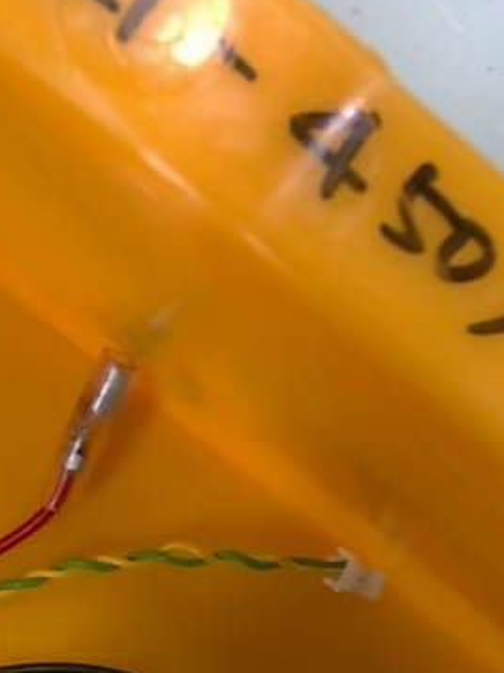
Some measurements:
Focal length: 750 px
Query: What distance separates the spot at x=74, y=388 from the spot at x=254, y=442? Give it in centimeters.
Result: approx. 3.1 centimeters
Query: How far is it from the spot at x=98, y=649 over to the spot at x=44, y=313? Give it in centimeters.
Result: approx. 5.0 centimeters
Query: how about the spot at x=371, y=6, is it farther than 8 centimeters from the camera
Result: yep
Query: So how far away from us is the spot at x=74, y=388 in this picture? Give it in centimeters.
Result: approx. 11.0 centimeters
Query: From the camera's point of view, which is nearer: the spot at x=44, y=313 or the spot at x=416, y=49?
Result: the spot at x=44, y=313
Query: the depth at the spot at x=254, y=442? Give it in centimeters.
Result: approx. 9.6 centimeters
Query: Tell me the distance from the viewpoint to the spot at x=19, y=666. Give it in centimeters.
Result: approx. 10.0 centimeters
